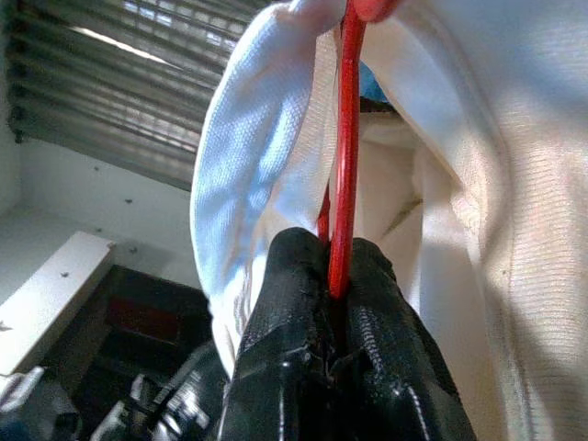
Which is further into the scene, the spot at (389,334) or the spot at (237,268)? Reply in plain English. From the camera's viewpoint, the farther of the spot at (389,334) and the spot at (237,268) is the spot at (237,268).
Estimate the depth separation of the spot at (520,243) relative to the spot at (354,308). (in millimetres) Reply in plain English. Subtracting the depth of the spot at (354,308) from that of the spot at (520,243) gives 33 mm.
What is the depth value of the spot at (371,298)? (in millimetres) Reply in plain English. Relative to the camera, the spot at (371,298) sits at a depth of 68 mm.
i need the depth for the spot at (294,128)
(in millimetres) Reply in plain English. The picture puts the spot at (294,128) at a depth of 101 mm.
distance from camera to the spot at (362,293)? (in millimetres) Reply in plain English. The estimated depth of the spot at (362,293) from the camera is 69 mm.
